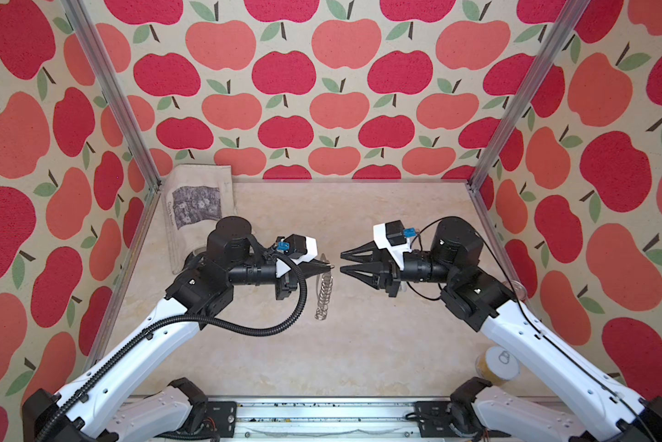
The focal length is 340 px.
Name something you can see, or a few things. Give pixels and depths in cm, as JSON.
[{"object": "front aluminium base rail", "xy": [245, 437], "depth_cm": 73.4}]
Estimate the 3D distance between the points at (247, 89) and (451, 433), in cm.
101.8
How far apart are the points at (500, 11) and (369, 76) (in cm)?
34.9
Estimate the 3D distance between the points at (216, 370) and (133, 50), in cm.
87.7
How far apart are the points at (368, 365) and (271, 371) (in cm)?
23.8
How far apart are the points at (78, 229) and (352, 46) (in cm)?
87.4
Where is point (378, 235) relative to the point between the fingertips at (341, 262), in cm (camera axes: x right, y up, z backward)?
4.8, 5.5, 8.8
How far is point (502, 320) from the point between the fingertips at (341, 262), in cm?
26.6
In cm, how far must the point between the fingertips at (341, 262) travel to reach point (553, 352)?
33.1
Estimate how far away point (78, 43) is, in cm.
86.9
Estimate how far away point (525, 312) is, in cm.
50.0
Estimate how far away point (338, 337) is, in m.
0.880
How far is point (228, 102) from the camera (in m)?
1.045
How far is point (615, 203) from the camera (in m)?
0.710
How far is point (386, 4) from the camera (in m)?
0.852
